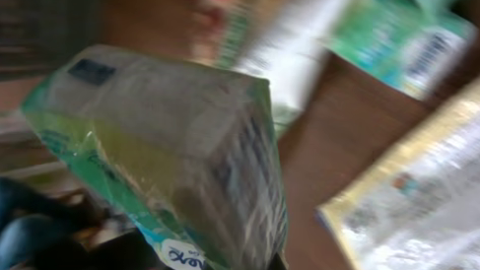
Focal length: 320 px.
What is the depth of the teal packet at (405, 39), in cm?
21.6
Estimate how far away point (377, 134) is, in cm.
25.3
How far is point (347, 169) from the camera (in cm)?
27.5
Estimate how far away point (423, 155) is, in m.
0.205
